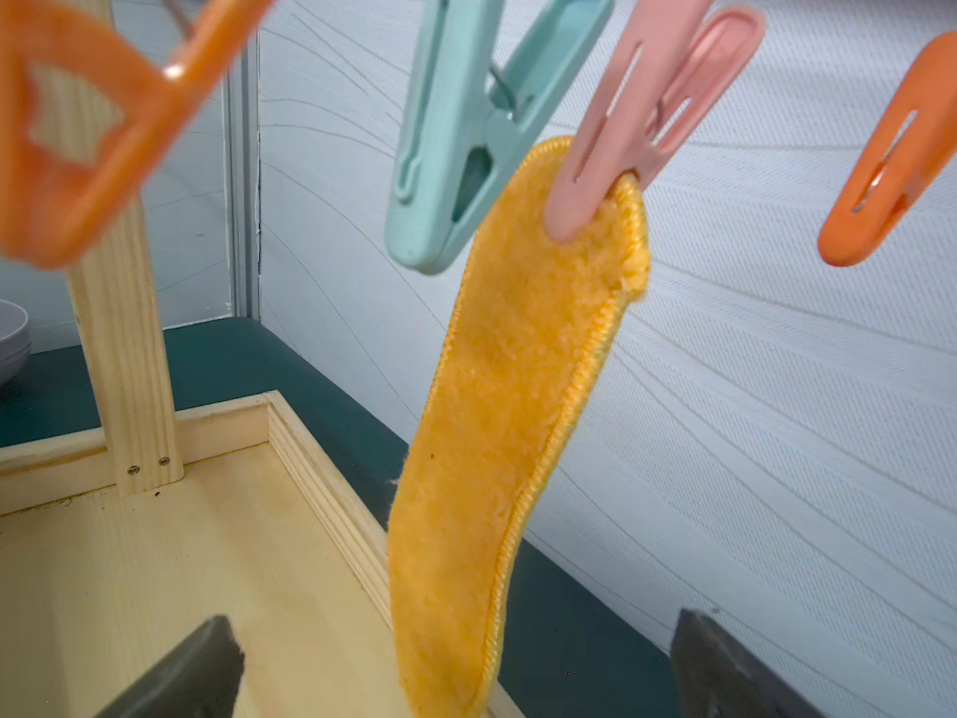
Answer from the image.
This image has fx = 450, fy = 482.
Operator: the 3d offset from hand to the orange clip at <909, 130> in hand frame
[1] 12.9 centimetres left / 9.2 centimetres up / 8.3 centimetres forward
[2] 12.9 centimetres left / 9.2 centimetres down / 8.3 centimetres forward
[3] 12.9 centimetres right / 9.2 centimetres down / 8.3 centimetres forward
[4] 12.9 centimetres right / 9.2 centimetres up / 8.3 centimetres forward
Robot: [4] 12.9 centimetres right / 9.2 centimetres up / 8.3 centimetres forward
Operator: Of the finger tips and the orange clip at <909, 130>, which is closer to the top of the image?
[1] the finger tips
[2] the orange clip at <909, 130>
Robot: [2] the orange clip at <909, 130>
